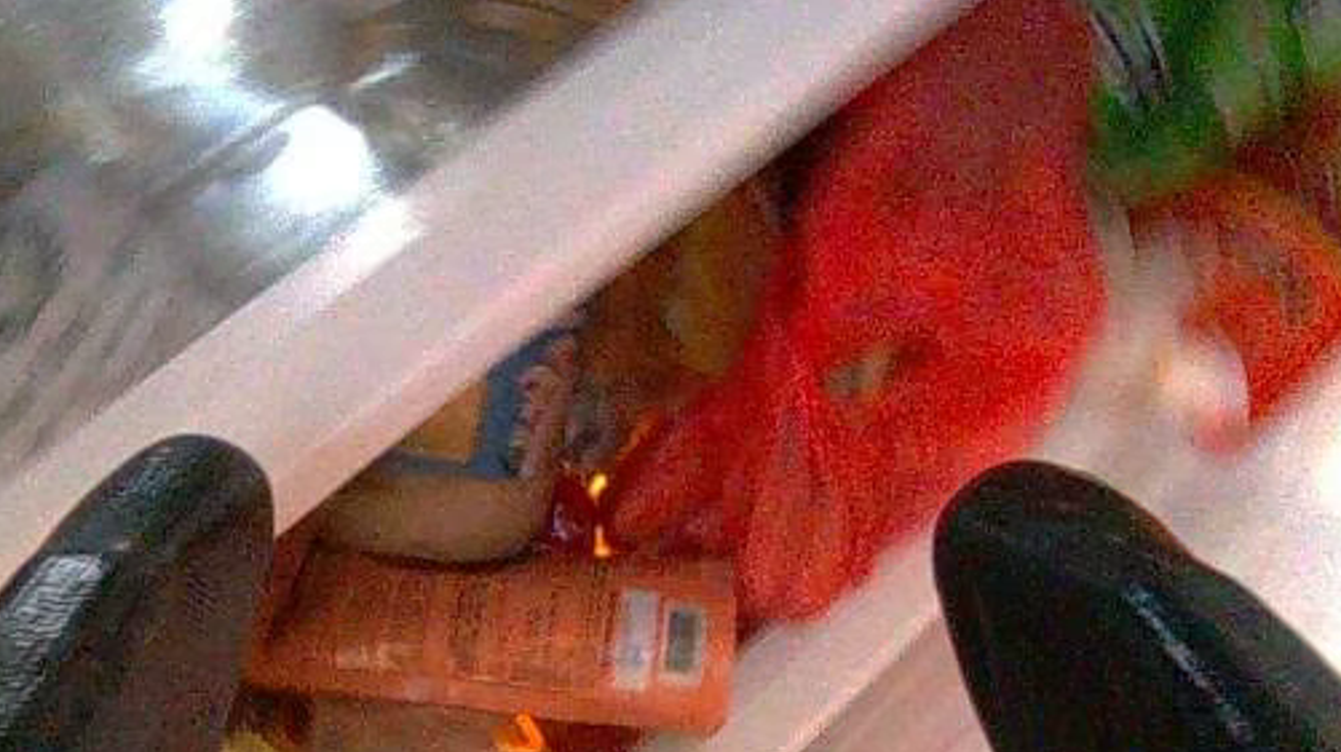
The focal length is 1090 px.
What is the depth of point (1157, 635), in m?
0.068
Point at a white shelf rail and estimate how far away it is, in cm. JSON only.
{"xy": [558, 204], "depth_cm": 14.2}
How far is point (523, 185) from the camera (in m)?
0.142
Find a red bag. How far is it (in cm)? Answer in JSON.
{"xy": [935, 341], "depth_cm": 26.8}
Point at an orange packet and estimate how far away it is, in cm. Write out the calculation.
Position in the image: (501, 638)
Endpoints: (489, 711), (499, 564)
Size in pixels = √((499 - 489)² + (711 - 564)²) = 147 px
Actual size ≈ 3.9 cm
Distance from the camera = focal length × actual size / size in pixels = 1090 × 3.9 / 147 = 28.9 cm
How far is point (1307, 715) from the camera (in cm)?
6.1
